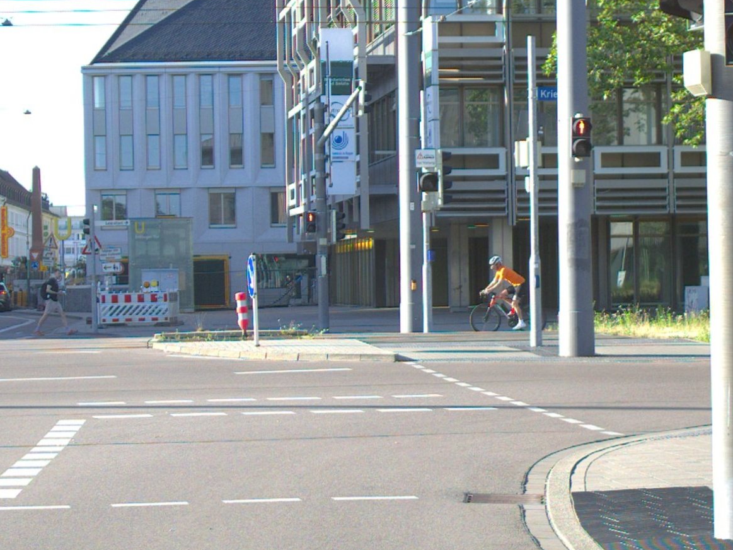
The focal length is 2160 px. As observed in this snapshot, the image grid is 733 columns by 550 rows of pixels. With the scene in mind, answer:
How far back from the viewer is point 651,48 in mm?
58583

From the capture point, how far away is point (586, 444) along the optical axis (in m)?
17.7

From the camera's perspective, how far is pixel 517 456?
16.4 meters

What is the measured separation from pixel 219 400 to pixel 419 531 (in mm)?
10812

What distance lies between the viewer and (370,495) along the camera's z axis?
13.7 m

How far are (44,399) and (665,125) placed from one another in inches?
1857

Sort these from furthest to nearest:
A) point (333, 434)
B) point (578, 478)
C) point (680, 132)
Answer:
point (680, 132) → point (333, 434) → point (578, 478)

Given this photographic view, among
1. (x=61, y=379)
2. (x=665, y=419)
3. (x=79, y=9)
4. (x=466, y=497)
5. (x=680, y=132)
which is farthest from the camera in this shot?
(x=680, y=132)

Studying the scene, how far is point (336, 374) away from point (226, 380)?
1.49 m

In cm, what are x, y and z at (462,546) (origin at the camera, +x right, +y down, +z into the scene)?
(51, 143, 1143)

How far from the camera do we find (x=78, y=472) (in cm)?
1528

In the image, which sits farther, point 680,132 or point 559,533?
point 680,132

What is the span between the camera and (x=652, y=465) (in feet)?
51.1

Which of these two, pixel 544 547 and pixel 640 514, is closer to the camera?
pixel 544 547

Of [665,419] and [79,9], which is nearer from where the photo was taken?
[665,419]

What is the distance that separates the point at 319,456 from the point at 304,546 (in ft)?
16.6

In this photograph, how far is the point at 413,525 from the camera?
12.4 metres

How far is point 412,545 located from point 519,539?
2.13 feet

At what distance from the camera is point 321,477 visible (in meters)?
14.9

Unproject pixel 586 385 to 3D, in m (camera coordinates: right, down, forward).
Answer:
(2.49, 1.23, 24.51)

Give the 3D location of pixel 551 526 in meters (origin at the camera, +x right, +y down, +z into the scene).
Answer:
(1.06, 1.43, 12.41)

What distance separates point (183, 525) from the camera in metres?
12.2

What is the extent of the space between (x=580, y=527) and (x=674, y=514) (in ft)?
2.45
